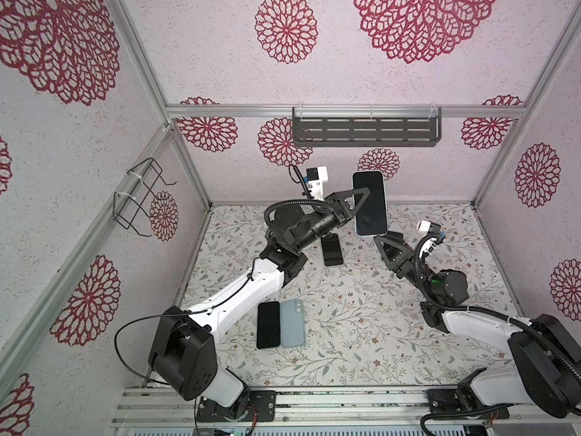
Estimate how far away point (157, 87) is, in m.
0.874
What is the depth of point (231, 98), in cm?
92.3
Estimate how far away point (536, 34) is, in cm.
79.3
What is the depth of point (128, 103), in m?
0.789
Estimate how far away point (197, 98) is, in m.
0.924
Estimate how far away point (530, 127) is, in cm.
96.4
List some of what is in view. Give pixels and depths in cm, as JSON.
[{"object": "black phone removed from case", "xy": [268, 314], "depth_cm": 91.0}, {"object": "black phone", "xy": [332, 252], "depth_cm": 106.4}]
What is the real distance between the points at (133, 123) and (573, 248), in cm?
128.7
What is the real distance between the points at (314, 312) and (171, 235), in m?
0.580
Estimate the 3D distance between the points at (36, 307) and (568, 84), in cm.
137.4
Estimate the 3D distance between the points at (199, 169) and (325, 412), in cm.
96.6
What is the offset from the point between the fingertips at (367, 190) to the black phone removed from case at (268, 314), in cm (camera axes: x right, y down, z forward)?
-28.1, 35.6, 26.0
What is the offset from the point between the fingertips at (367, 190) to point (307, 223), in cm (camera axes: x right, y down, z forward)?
-13.1, 7.7, -8.4
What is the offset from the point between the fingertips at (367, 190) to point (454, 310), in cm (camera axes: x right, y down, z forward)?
18.1, 26.2, -3.9
